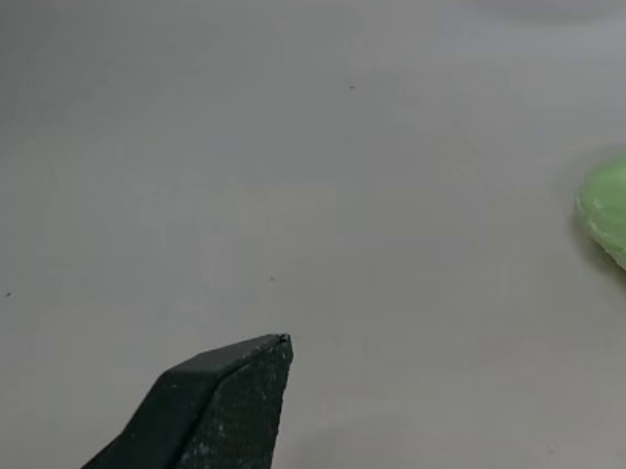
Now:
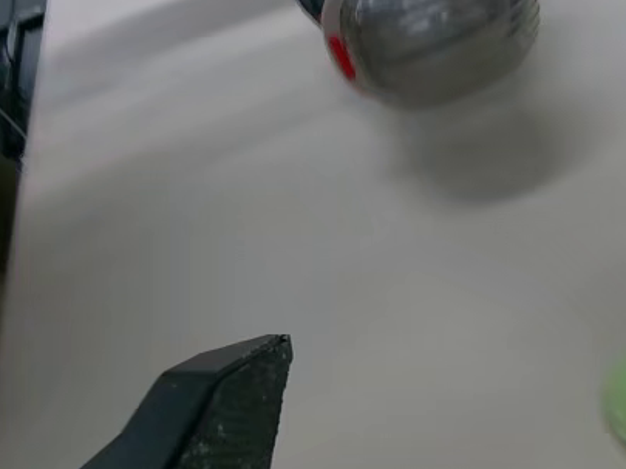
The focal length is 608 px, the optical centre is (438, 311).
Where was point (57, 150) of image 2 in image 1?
out of view
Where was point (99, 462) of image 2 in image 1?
on the gripper
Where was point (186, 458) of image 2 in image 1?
on the gripper
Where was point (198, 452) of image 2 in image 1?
on the gripper
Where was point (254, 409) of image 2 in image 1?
on the gripper
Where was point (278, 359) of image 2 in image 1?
on the gripper
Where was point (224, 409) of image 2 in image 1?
on the gripper
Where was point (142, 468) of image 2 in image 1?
on the gripper
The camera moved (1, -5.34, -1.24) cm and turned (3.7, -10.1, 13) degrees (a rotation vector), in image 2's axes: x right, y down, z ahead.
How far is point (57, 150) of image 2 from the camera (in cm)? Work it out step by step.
In image 1: out of view, so can't triangulate
Depth ~ 35.7 cm
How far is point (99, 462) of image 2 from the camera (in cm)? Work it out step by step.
In image 1: it moves with the camera, so can't triangulate
Depth ~ 6.2 cm
